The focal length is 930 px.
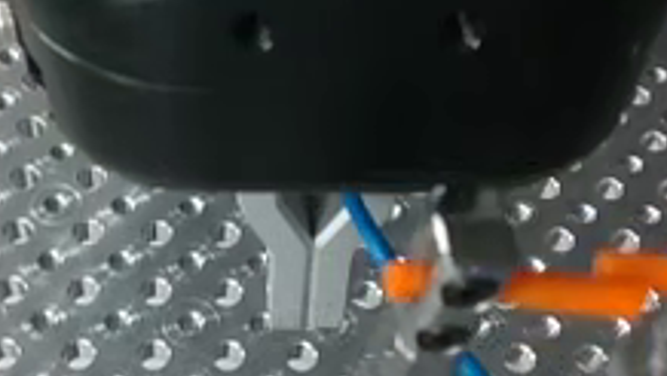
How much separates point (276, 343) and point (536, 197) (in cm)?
9.8

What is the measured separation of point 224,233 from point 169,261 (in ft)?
0.064

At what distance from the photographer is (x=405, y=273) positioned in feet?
0.243

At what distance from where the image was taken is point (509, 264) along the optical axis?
0.069m

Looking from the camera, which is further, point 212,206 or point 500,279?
point 212,206

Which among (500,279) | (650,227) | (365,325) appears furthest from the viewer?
(650,227)

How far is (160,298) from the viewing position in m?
0.255

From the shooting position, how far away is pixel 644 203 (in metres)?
0.301

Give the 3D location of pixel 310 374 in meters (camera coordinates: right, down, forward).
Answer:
(-0.006, 0.050, 0.247)

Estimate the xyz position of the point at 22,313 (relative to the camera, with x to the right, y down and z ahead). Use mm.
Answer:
(-85, 34, 246)

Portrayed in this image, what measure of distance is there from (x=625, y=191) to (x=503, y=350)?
0.075 meters

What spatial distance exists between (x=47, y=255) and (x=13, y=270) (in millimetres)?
11

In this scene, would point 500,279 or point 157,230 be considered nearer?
point 500,279

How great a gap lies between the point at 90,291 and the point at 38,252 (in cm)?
1.9

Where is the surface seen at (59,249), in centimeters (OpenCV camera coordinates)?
(-7.8, 1.7, 26.0)

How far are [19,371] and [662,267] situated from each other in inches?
7.72

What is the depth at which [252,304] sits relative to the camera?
10.17 inches

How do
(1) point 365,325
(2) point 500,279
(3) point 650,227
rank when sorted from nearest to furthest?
(2) point 500,279
(1) point 365,325
(3) point 650,227

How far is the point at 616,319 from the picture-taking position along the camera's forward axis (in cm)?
27.1

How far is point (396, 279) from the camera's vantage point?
0.245 ft

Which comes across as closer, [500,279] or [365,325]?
[500,279]

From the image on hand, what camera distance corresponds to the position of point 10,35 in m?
0.307

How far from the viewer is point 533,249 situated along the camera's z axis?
28.4cm
